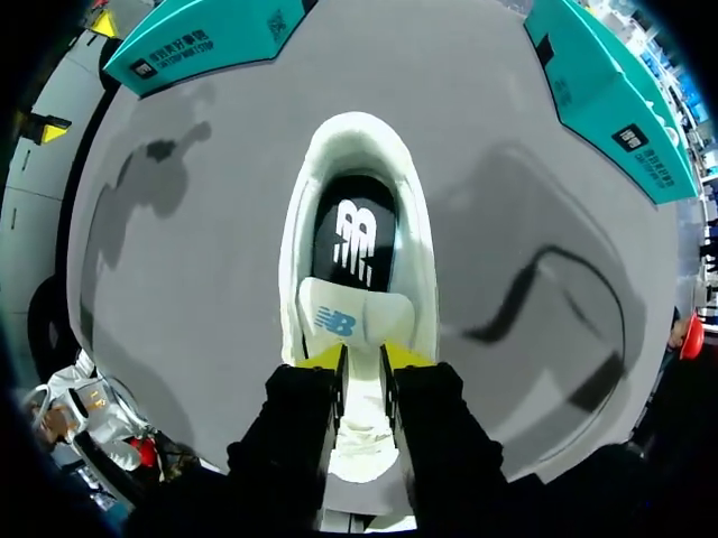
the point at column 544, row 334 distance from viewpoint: 19.4 cm
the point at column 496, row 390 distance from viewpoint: 19.5 cm
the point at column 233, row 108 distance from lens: 21.9 cm
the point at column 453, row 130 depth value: 20.6 cm
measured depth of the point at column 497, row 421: 19.2 cm
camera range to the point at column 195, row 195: 21.7 cm
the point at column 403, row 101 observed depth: 21.0 cm
